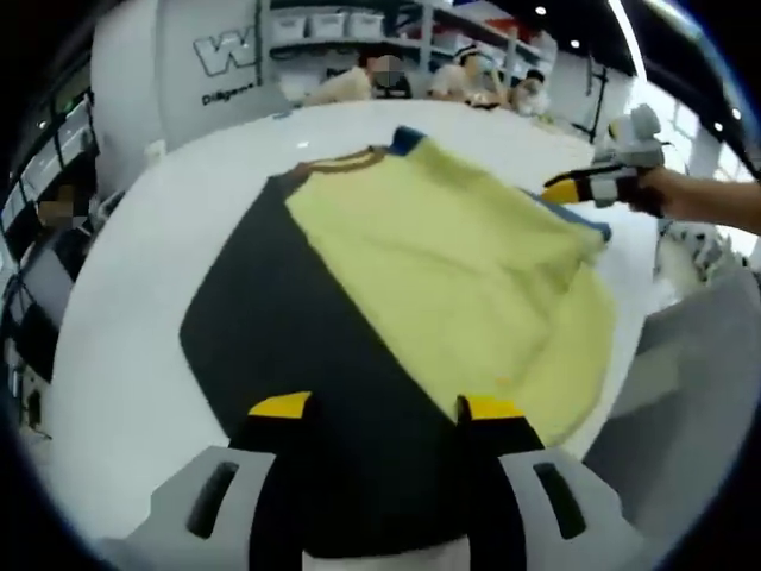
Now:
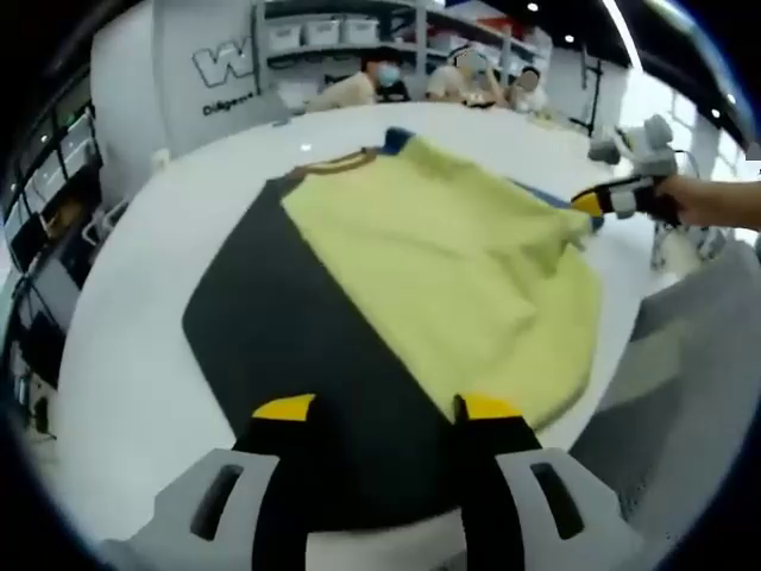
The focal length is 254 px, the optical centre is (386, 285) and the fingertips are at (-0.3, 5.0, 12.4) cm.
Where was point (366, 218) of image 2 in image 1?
[377, 223]
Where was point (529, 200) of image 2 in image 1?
[544, 214]
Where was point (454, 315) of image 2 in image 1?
[469, 333]
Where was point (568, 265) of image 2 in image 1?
[581, 283]
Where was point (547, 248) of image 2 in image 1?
[561, 265]
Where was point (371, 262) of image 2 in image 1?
[383, 272]
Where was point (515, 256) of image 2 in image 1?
[529, 272]
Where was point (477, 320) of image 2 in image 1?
[492, 338]
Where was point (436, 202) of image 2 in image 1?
[449, 210]
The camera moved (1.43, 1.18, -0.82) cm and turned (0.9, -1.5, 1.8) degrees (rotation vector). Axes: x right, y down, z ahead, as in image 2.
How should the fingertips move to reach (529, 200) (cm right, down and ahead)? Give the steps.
Same point in image 1: (544, 214)
Lens distortion: too large to triangulate
Depth ≈ 21.3 cm
Right of the camera ≈ 14.2 cm
Down from the camera ≈ -8.4 cm
From the fingertips = (right, down, depth) - fingertips = (14.2, -8.4, 21.3) - (-0.3, 5.0, 12.4) = (14.5, -13.4, 8.9) cm
Would closing now pinch that exact spot? no
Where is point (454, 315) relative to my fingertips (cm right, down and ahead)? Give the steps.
Same point in image 1: (469, 333)
Lens distortion: too large to triangulate
Depth ≈ 16.1 cm
Right of the camera ≈ 4.5 cm
Down from the camera ≈ 2.0 cm
From the fingertips = (right, down, depth) - fingertips = (4.5, 2.0, 16.1) - (-0.3, 5.0, 12.4) = (4.8, -3.0, 3.7) cm
Would closing now pinch that exact spot? no
